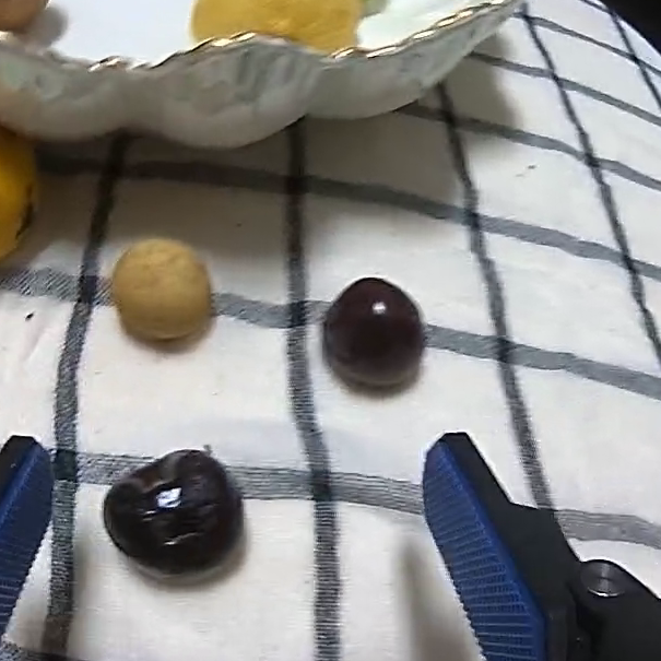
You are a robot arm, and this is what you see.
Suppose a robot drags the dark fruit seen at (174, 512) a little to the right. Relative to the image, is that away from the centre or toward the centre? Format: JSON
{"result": "toward the centre"}
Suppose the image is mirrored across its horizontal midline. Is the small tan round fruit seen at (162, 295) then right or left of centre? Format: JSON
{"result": "left"}
